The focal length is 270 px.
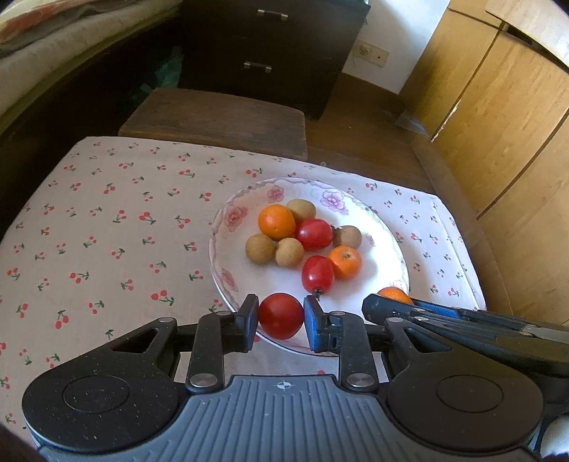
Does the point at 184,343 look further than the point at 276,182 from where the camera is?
No

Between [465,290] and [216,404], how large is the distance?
344 mm

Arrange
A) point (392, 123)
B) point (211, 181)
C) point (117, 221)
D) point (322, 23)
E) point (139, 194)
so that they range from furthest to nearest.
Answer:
point (392, 123) → point (322, 23) → point (211, 181) → point (139, 194) → point (117, 221)

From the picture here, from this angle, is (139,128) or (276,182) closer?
(276,182)

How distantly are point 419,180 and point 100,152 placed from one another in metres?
1.010

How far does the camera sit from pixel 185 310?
7.75 inches

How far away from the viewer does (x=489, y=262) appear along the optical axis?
618 millimetres

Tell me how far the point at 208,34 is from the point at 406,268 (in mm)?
864

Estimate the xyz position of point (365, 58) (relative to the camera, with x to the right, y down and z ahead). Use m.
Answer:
(0.391, -0.883, 1.019)

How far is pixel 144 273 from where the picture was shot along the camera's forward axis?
0.667ft

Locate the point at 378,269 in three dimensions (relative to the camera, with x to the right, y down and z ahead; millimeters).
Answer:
(95, 29, 255)

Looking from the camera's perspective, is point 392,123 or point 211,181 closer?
point 211,181

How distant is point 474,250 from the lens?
683 mm

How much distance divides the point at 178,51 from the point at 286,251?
798 millimetres

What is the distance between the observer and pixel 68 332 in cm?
14.8

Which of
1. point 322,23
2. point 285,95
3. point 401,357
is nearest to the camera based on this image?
point 401,357

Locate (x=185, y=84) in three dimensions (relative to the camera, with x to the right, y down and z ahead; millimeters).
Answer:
(-346, -549, 773)

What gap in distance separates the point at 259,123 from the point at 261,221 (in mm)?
214

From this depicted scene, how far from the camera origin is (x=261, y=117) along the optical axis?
0.390 meters

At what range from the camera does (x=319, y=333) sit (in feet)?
0.345

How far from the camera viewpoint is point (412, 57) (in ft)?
3.186

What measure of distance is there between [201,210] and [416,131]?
1121mm

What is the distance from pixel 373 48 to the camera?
3.203 feet
